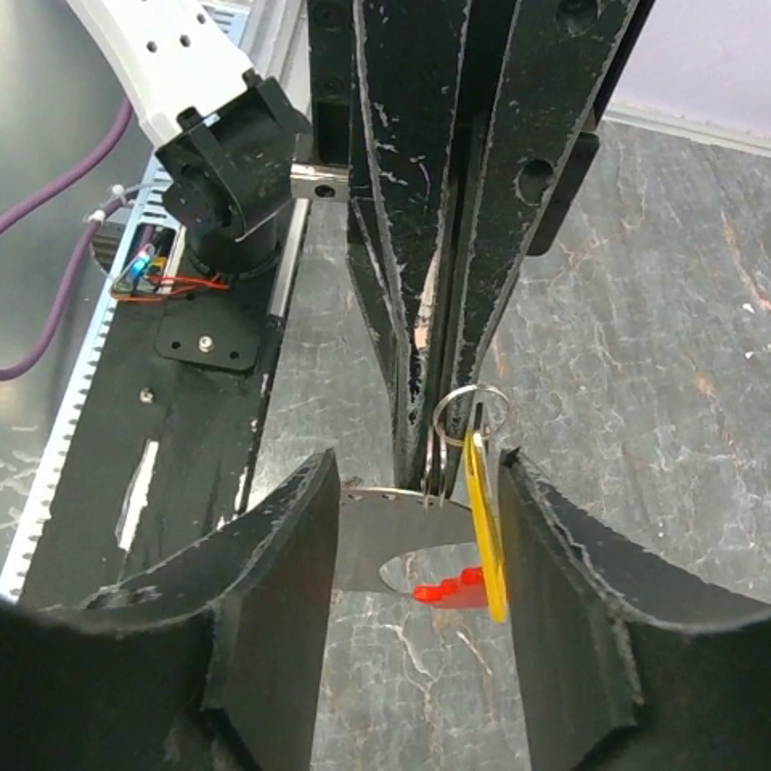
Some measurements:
State the lateral offset of the yellow key with respect to the gripper tips.
Answer:
Maybe 1.4 cm to the right.
How far should I advance the hand so its fingertips are level with the yellow key?
Answer:
Around 0.8 cm forward.
